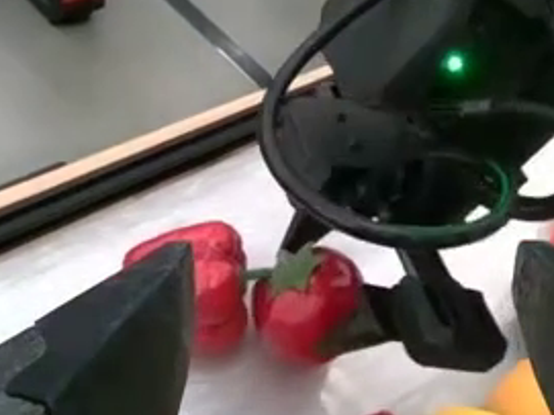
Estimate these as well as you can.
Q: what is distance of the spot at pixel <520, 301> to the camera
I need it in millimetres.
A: 108 mm, roughly.
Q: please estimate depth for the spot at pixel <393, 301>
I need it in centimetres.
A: 32.8 cm or so.
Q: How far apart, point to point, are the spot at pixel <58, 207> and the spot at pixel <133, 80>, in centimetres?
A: Looks like 151.3 cm.
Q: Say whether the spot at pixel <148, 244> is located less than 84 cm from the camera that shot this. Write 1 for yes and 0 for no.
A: 1
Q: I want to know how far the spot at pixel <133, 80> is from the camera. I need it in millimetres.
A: It's roughly 1890 mm from the lens.
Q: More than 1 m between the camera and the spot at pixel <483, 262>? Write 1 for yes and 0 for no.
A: 0
